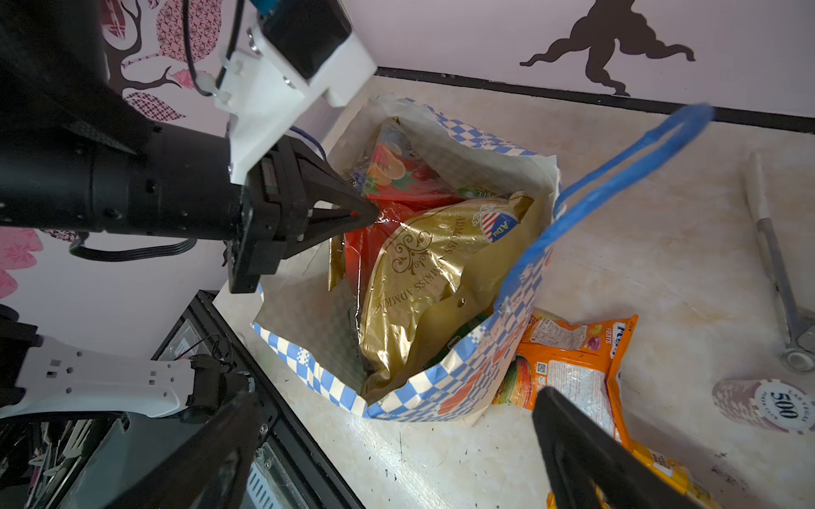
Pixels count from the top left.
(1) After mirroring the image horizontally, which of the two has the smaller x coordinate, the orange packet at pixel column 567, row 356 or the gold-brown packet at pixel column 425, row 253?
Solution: the orange packet
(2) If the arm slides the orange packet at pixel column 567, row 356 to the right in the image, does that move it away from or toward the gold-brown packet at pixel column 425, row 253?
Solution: away from
